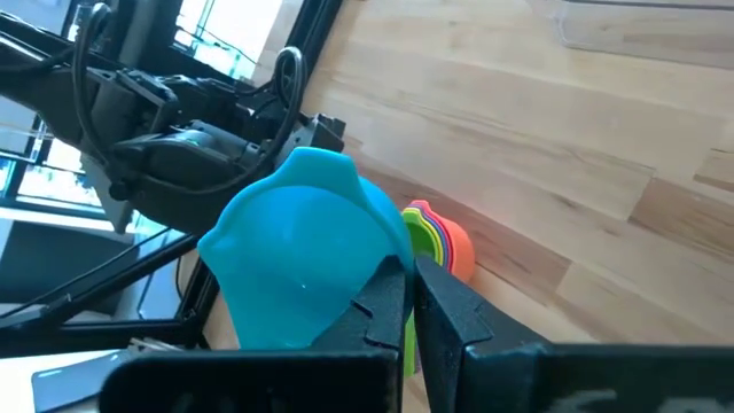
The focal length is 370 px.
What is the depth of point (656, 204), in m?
0.268
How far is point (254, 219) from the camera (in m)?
0.110
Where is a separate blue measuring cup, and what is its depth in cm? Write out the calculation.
Position in the image: (289, 246)
Endpoints: (225, 299), (382, 192)
Size in the image = √((382 − 225)² + (299 − 192)²) = 190 px
Actual size ≈ 6.0 cm
Distance = focal length × actual size ÷ size in the image = 370 × 6.0 ÷ 190 = 11.7 cm
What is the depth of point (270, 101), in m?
0.596
